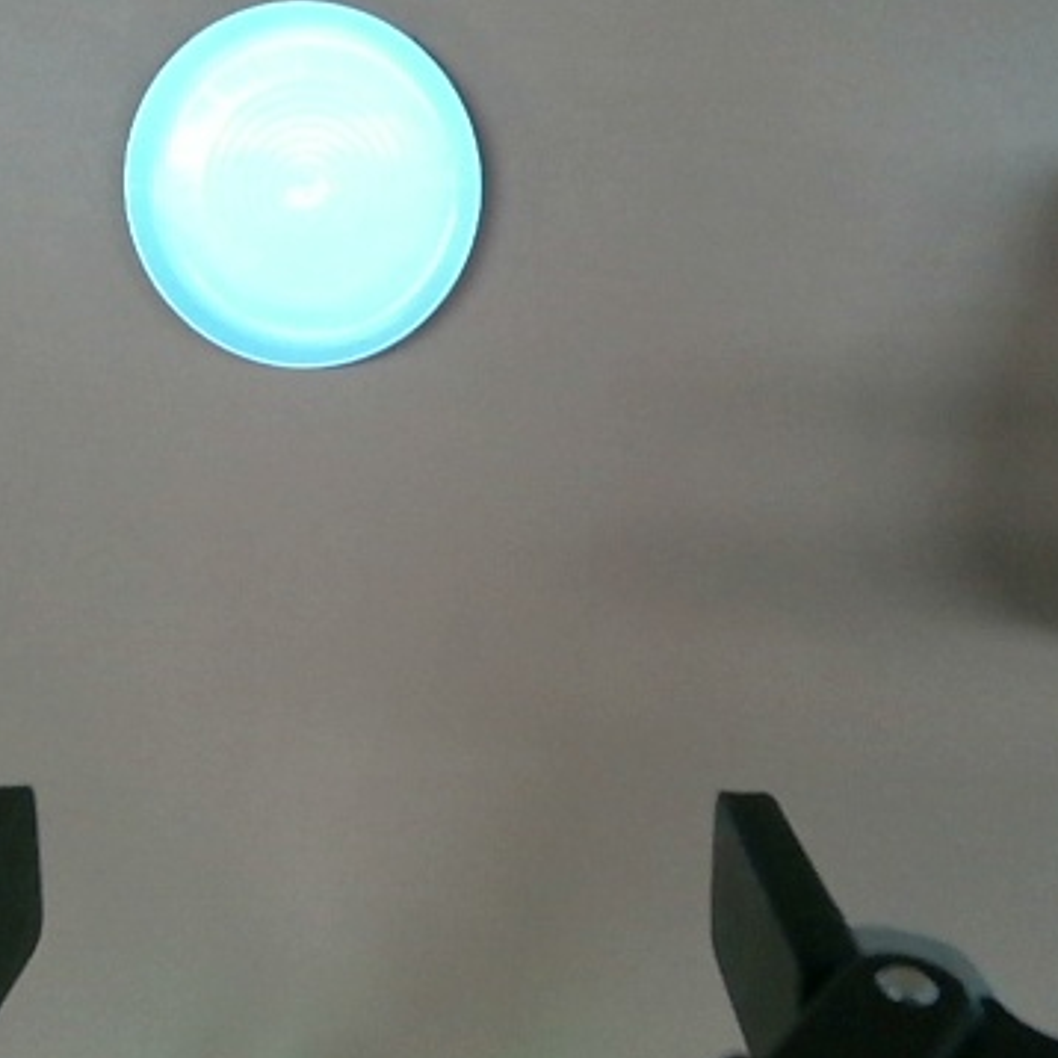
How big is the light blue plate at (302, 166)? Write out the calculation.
Real span: about 18.6 cm
Edge pixels: (175, 55), (432, 312)
Span in the image = sqrt((432 - 175)^2 + (312 - 55)^2) = 363 px
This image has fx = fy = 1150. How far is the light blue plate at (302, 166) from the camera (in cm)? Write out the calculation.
Distance = focal length * real span / span in the image = 1150 * 18.6 / 363 = 58.9 cm
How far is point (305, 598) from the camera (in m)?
0.64
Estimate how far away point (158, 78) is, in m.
0.58
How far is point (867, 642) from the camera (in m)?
0.62
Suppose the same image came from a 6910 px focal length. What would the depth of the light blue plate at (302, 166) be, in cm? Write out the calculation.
Distance = focal length * real span / span in the image = 6910 * 18.6 / 363 = 354.1 cm
